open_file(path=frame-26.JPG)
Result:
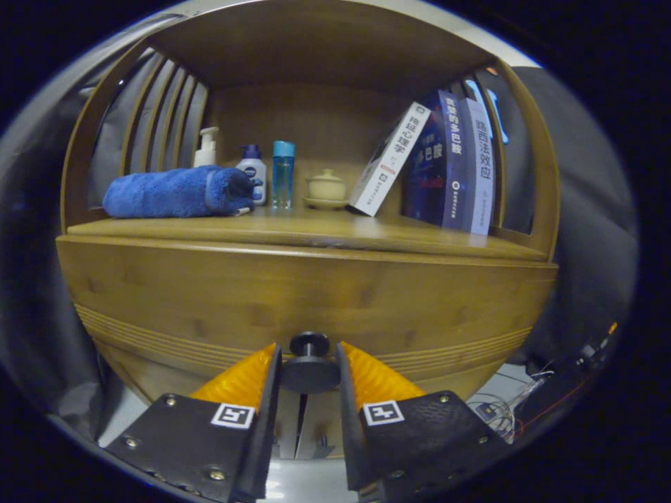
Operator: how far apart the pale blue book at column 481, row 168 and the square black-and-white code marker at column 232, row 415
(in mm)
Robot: 377 millimetres
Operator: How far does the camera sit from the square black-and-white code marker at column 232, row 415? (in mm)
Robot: 55 millimetres
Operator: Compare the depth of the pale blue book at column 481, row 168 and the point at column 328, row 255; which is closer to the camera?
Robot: the point at column 328, row 255
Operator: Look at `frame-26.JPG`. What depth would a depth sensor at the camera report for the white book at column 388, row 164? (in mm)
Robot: 316 millimetres
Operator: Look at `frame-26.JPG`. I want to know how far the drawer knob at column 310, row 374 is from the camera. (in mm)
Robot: 110 millimetres
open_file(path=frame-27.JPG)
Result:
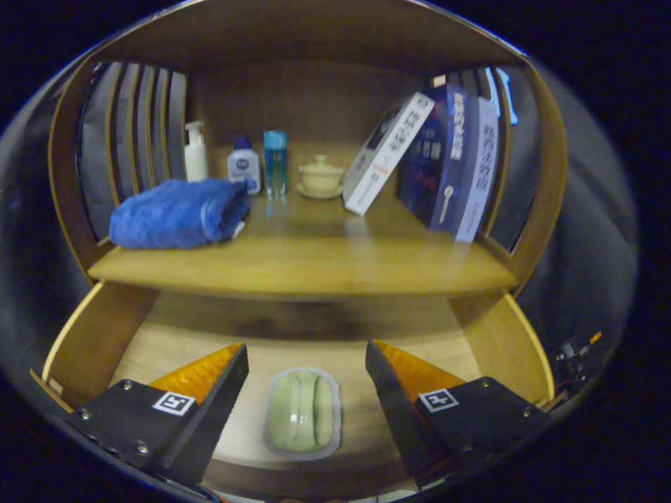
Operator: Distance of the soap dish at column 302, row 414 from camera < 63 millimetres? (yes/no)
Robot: no
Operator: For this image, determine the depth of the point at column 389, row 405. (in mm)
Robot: 88 millimetres
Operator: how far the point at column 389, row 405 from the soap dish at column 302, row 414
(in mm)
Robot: 116 millimetres
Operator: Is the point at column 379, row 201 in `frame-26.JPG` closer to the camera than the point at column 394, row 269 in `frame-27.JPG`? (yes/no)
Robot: no
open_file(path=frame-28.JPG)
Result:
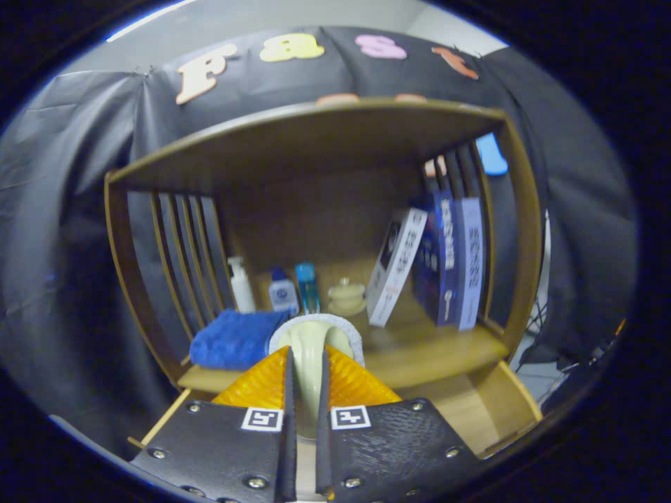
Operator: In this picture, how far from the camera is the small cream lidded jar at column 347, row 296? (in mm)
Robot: 464 millimetres
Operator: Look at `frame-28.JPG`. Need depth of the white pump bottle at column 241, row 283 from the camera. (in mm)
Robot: 480 millimetres
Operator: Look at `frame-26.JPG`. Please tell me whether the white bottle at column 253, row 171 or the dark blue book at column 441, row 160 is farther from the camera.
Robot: the white bottle
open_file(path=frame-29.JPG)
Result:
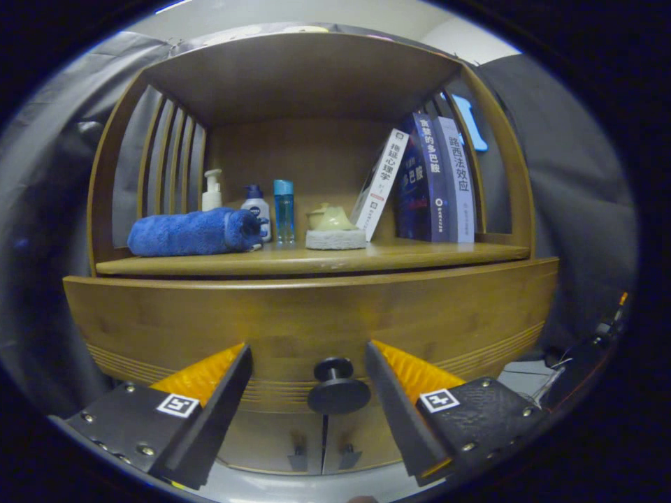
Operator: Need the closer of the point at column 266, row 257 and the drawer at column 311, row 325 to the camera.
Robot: the drawer at column 311, row 325
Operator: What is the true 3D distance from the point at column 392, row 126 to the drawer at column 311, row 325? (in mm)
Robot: 627 millimetres
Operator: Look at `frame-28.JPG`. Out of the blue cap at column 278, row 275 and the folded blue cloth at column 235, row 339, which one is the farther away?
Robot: the blue cap
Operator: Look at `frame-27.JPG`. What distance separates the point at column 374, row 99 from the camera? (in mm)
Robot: 375 millimetres
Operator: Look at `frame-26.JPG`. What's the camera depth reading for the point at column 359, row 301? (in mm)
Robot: 145 millimetres
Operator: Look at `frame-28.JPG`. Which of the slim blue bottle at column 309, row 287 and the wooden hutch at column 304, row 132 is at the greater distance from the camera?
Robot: the slim blue bottle
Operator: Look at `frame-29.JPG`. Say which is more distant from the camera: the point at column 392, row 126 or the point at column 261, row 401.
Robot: the point at column 392, row 126
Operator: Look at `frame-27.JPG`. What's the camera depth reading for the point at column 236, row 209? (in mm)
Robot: 268 millimetres
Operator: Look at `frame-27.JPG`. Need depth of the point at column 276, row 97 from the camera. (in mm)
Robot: 351 millimetres
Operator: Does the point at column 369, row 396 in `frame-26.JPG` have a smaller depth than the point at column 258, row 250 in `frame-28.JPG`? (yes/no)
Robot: yes
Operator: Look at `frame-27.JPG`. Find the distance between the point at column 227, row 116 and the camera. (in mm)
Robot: 357 millimetres
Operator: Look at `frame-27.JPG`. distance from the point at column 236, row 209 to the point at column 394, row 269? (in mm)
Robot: 207 millimetres
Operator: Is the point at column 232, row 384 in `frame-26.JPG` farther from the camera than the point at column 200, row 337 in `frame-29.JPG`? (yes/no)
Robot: no
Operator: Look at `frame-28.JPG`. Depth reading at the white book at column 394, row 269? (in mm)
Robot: 398 millimetres
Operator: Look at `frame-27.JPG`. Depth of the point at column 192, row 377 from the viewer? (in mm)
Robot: 79 millimetres
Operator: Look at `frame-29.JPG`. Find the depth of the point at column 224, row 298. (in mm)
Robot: 137 millimetres
